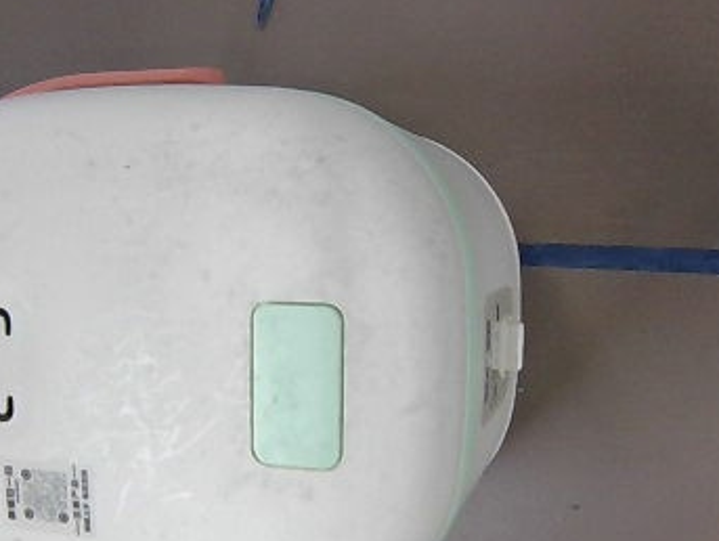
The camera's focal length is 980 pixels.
Query: How far does the camera sit from the cooker at pixel 204,372 (m)? Answer None if you can't see it.
Result: Close to 0.267 metres.
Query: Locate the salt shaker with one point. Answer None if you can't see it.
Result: None
Query: Could you estimate how far the spot at 453,380 is from the camera (m)?
Result: I'd estimate 0.265 metres.
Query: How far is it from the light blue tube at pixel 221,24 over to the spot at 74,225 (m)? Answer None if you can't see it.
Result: None
